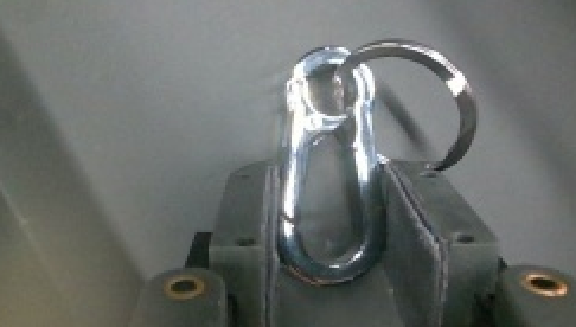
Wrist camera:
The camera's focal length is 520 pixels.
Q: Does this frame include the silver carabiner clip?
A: Yes
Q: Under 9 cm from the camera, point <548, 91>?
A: No
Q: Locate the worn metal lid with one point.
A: I don't see any worn metal lid in this image.
